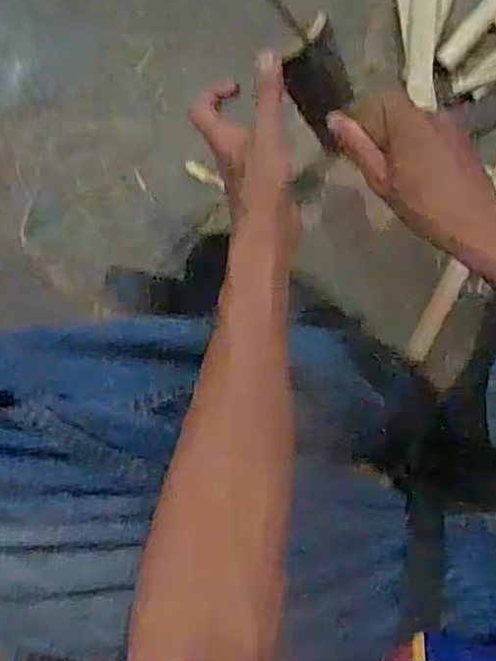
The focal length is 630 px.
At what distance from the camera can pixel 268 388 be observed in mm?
377

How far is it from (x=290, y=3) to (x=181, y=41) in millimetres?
125

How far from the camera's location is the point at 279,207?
420mm

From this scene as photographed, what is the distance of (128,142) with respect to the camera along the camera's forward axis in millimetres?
693

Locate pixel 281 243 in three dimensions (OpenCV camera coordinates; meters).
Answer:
(0.025, -0.061, 0.428)

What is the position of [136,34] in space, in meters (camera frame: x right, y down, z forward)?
(-0.121, -0.326, 0.675)

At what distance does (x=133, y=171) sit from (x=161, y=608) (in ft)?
1.61

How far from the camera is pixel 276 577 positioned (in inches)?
13.32

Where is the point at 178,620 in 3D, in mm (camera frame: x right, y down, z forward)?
(-31, 134, 313)

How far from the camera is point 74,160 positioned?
0.71 metres

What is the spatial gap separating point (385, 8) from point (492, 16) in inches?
4.43

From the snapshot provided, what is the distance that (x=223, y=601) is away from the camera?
0.32 metres

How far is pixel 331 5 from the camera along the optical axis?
0.64 metres

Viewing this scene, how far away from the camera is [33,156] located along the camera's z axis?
0.72 metres

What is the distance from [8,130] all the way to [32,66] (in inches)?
3.07

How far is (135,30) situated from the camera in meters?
0.68
